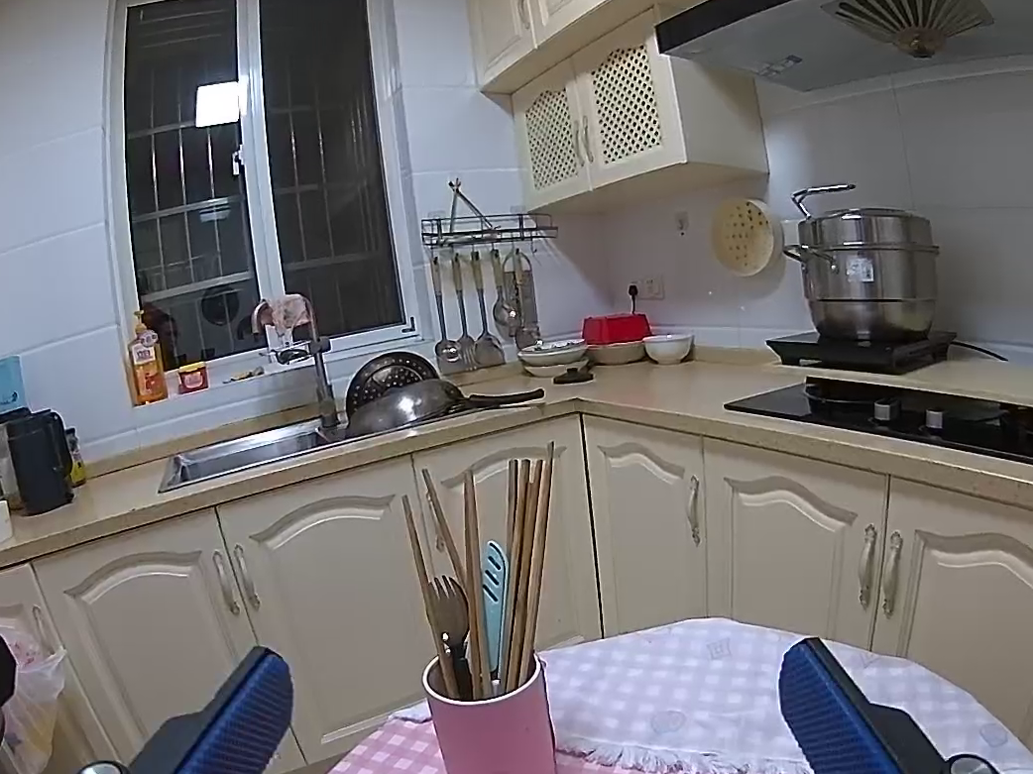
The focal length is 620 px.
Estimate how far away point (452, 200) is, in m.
1.784
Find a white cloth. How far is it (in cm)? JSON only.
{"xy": [672, 698], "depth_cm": 49.2}
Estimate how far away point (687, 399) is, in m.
1.291
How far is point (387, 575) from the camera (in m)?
1.294
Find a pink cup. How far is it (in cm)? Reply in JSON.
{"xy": [496, 742], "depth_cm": 36.7}
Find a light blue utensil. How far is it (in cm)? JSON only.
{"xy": [496, 568], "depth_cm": 43.1}
